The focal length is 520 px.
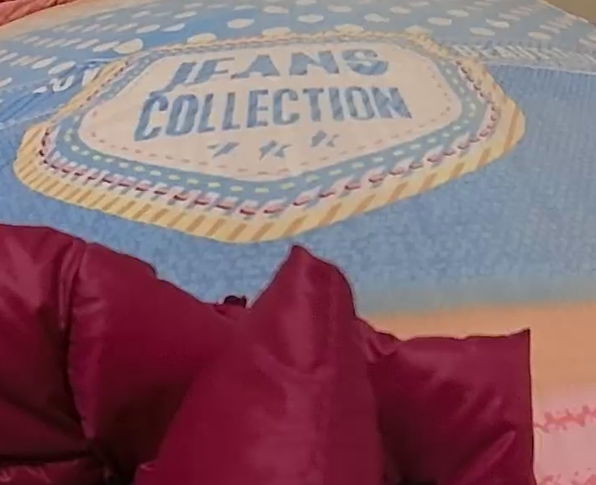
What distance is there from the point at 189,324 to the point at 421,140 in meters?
0.215

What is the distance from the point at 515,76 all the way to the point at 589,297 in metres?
0.265

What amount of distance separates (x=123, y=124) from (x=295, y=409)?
0.283 m

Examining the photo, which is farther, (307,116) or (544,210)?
(307,116)

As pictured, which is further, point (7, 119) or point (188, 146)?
point (7, 119)

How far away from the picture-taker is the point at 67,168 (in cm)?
27.6

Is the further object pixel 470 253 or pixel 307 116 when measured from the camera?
pixel 307 116

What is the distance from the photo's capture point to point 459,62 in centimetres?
39.8

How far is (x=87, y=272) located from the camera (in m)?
0.099

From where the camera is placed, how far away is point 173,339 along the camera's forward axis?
9.8cm

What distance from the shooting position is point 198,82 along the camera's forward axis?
0.365 metres

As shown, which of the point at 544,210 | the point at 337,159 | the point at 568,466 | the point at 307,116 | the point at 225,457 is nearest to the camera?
the point at 225,457

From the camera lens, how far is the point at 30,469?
93 millimetres

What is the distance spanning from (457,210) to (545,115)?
0.153m

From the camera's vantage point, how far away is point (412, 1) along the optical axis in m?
0.629

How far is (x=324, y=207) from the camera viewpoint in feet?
0.748

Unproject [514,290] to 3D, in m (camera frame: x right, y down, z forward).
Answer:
(0.080, 0.015, 0.180)

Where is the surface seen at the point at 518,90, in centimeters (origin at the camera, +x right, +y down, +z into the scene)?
(16.3, -12.1, 35.2)

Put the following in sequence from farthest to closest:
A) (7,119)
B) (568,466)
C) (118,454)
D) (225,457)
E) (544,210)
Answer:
(7,119) > (544,210) > (568,466) > (118,454) > (225,457)

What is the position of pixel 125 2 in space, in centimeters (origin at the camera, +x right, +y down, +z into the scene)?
(-28.3, -43.4, 80.0)

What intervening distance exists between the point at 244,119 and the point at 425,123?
10.7 centimetres

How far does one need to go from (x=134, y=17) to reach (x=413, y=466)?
0.697 meters

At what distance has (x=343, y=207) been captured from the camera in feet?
0.746
